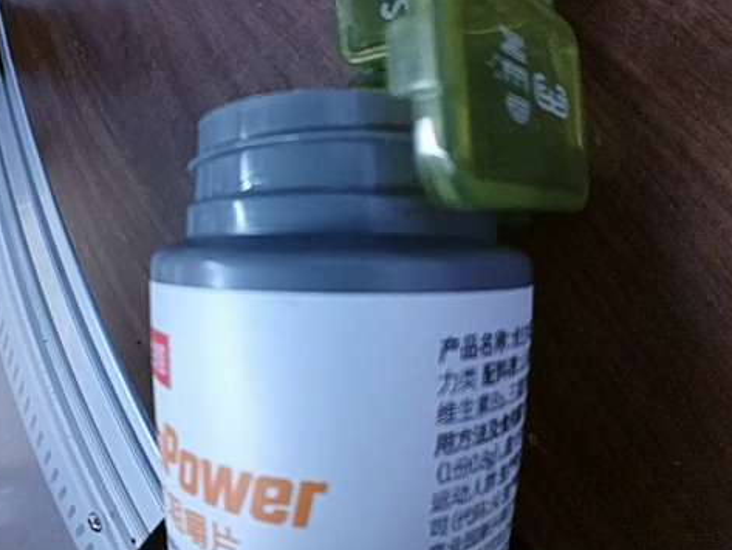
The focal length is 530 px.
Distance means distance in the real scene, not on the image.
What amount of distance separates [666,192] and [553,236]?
0.94 inches

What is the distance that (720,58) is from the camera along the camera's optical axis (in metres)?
0.076

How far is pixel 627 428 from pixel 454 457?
55 millimetres

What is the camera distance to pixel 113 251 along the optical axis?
0.606 feet

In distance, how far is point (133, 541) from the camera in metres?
0.195

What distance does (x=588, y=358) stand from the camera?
0.095 m

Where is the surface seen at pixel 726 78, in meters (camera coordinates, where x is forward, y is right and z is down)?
(0.076, 0.067, -0.035)

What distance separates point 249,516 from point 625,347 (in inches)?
2.89

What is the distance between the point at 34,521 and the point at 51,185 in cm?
22.2

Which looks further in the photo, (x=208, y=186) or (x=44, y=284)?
(x=44, y=284)

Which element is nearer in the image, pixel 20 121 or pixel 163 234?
pixel 163 234

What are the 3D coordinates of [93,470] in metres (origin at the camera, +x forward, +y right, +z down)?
(0.207, -0.123, 0.090)

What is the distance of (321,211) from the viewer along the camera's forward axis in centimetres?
5.7

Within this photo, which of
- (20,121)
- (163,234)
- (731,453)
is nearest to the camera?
(731,453)

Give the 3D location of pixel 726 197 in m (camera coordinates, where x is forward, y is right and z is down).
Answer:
(0.079, 0.065, -0.013)

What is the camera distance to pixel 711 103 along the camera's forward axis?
78mm

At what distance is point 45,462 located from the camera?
0.241 metres

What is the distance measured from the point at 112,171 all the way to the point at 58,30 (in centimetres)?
11.2

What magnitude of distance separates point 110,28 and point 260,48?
9.9 cm

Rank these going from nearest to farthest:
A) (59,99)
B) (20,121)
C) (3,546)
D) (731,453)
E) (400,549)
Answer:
1. (400,549)
2. (731,453)
3. (59,99)
4. (20,121)
5. (3,546)

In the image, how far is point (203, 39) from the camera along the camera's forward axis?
5.95 inches

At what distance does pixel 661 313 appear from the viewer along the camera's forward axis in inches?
3.41

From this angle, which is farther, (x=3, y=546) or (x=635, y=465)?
(x=3, y=546)
